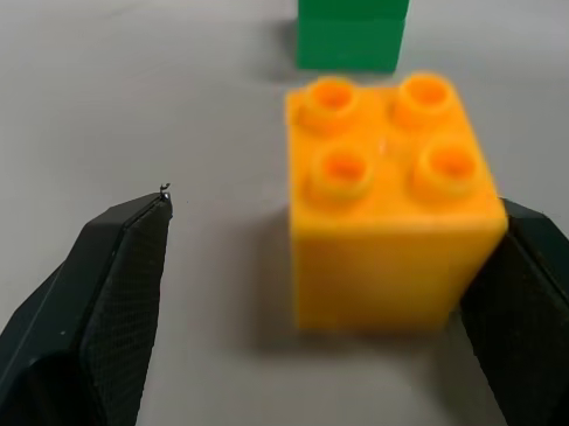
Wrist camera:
Edge to edge, how wide is the yellow-orange cube in millimeters? -> 31 mm
Along its longest axis, how long is the yellow-orange cube in millimeters? -> 47 mm
